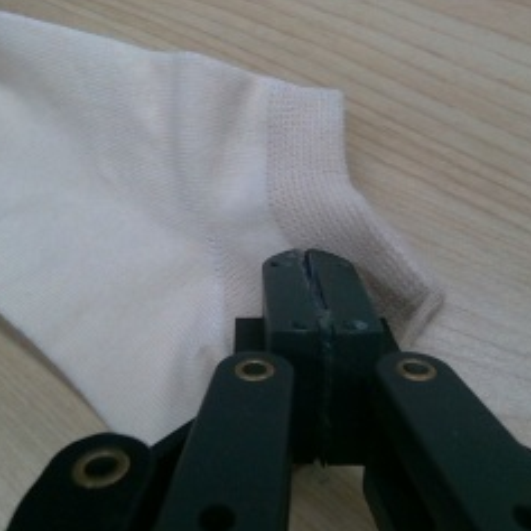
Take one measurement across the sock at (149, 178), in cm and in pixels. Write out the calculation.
True span ≈ 9.1 cm
Edges: (20, 327), (243, 70)
Span in pixels = sqrt((243 - 20)^2 + (327 - 70)^2) = 340 px
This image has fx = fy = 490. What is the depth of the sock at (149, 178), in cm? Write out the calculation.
Distance = focal length * true span / span in pixels = 490 * 9.1 / 340 = 13.1 cm
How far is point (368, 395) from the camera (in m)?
0.077
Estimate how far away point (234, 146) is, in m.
0.127
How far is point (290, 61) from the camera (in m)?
0.149
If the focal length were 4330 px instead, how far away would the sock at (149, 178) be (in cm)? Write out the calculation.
Distance = focal length * true span / span in pixels = 4330 * 9.1 / 340 = 115.9 cm
